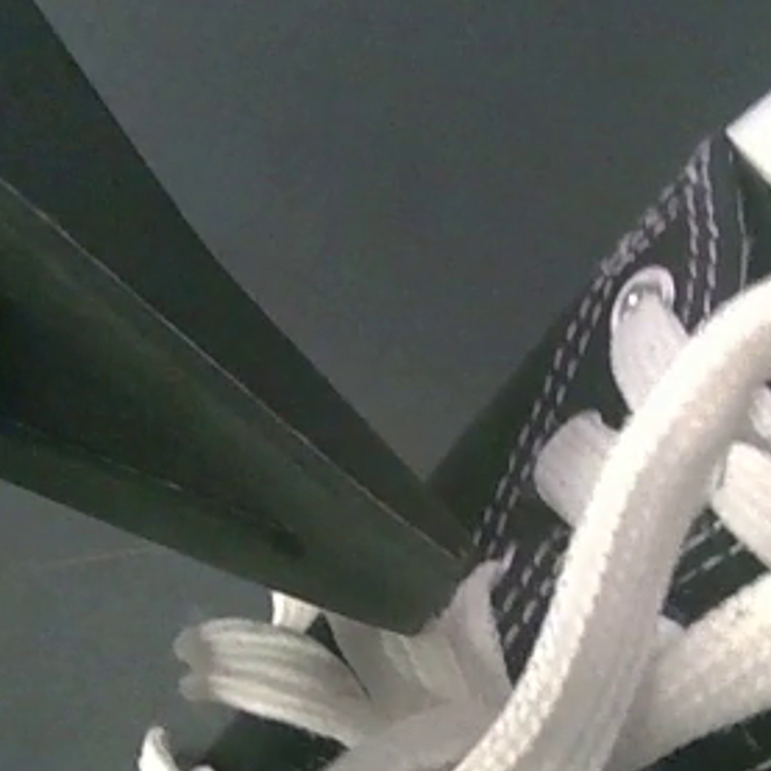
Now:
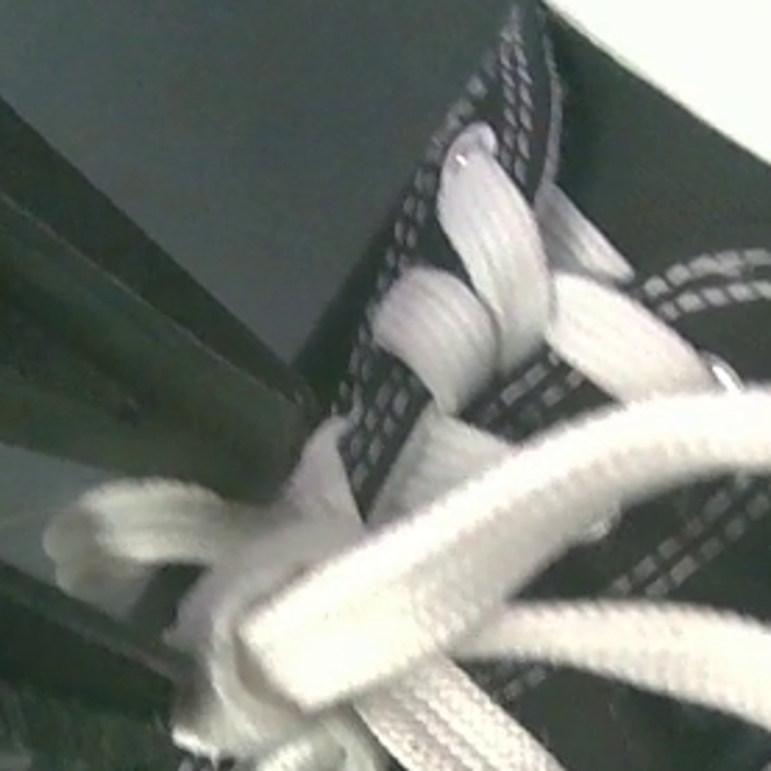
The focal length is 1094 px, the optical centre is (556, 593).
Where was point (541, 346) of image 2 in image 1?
[706, 514]
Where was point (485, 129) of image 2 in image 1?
[664, 275]
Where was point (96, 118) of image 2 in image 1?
[226, 154]
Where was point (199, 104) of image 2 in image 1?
[333, 155]
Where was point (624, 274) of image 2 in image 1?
out of view
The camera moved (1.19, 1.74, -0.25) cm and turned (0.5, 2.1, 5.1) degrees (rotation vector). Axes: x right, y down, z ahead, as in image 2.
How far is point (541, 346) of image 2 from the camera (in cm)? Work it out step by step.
In image 1: (706, 514)
Lens distortion: small
Corrected for the turn = (706, 514) rotated by (-0.5, -2.1, -5.1) degrees = (658, 513)
Parallax in y = 513 - 346 = 167 px
Pixels from centre = 513 - 593 = -80 px
Depth = (focal length * move down - pixels from centre * move ahead) / parallax = (1094 * 1.74 - (-80) * (-0.25)) / 167 = (1903.56 - 20) / 167 = 1883.56 / 167 = 11.3 cm
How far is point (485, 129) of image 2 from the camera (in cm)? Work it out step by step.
In image 1: (664, 275)
Lens distortion: small
Corrected for the turn = (664, 275) rotated by (-0.5, -2.1, -5.1) degrees = (595, 280)
Parallax in y = 280 - 129 = 151 px
Pixels from centre = 280 - 593 = -313 px
Depth = (focal length * move down - pixels from centre * move ahead) / parallax = (1094 * 1.74 - (-313) * (-0.25)) / 151 = (1903.56 - 78.25) / 151 = 1825.31 / 151 = 12.1 cm
